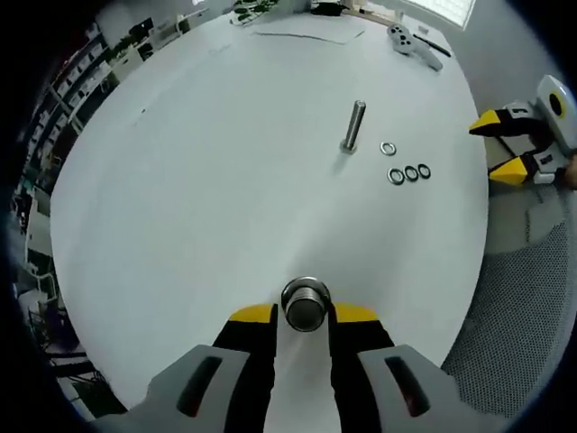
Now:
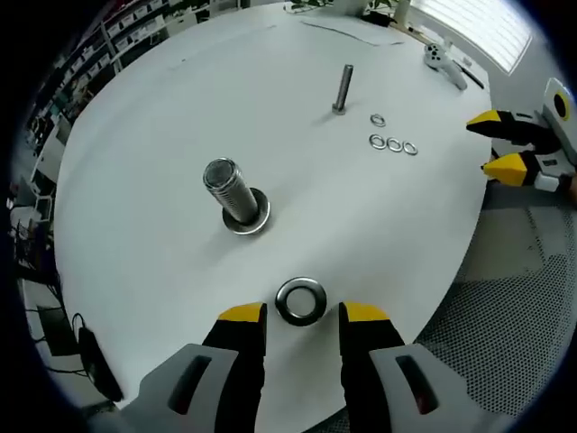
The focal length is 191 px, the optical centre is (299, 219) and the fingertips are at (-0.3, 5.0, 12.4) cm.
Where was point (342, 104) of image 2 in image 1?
[352, 141]
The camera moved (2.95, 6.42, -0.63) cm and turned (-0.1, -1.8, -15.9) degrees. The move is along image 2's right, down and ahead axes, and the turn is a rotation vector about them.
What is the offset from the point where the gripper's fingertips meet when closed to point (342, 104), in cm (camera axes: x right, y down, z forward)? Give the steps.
In image 1: (352, 141)
Lens distortion: too large to triangulate
Depth by eye ≈ 17.1 cm
Right of the camera ≈ 4.5 cm
Down from the camera ≈ -12.1 cm
Offset = (right, down, depth) − fingertips = (4.5, -12.1, 17.1) − (-0.3, 5.0, 12.4) = (4.8, -17.1, 4.7) cm
If I closed now, would that point be between the fingertips? no
